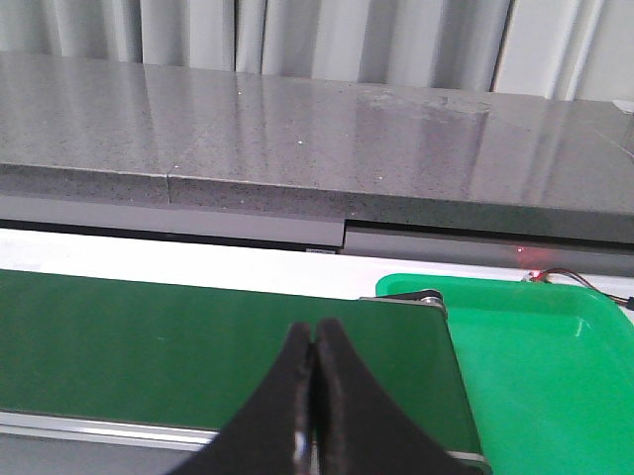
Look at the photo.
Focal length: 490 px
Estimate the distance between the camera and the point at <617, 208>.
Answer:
In this image, the depth of the point at <617, 208> is roughly 599 mm.
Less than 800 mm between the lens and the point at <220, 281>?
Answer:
yes
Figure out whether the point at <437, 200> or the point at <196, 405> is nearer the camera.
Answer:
Of the point at <196, 405> and the point at <437, 200>, the lower depth value goes to the point at <196, 405>.
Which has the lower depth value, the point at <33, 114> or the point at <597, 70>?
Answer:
Measured from the camera, the closer of the point at <33, 114> and the point at <597, 70> is the point at <33, 114>.
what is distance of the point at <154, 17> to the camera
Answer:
The range from the camera to the point at <154, 17> is 1092 mm.
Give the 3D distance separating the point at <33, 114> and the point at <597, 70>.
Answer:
The vector from the point at <33, 114> to the point at <597, 70> has a length of 1130 mm.
